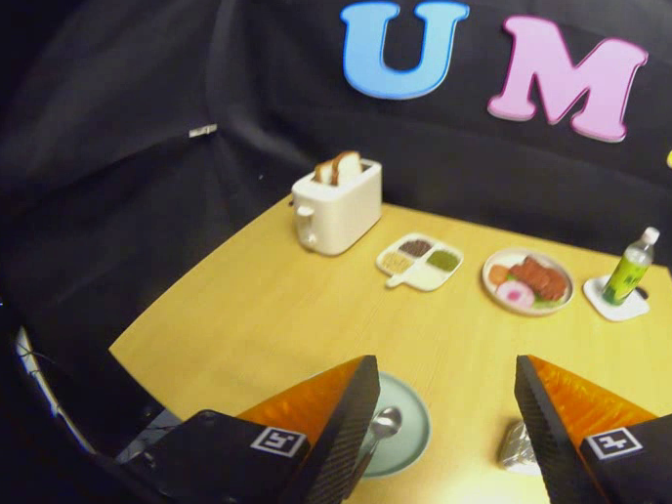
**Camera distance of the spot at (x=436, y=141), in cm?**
73.2 cm

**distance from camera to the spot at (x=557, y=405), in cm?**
8.0 cm

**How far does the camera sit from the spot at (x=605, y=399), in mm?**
71 mm

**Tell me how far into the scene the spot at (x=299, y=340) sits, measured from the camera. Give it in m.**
0.547 m

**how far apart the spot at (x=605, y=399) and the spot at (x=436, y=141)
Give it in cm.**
77.9 cm

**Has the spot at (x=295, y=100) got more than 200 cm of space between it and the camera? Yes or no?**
No

